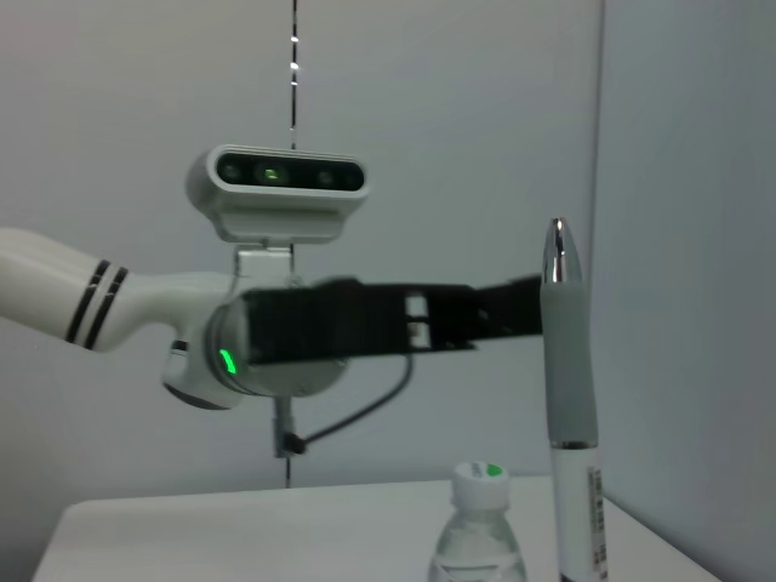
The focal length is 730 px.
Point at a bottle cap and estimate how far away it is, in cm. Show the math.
Position in the image: (480, 484)
Opposite edges: (452, 486), (508, 486)
Size in the image = 508 - 452 = 56 px
True size: about 3.0 cm
Distance from the camera = focal length * true size / size in the image = 730 * 3.0 / 56 = 39.1 cm
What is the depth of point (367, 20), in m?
0.833
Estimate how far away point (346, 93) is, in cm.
83.7
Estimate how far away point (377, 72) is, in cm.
84.2
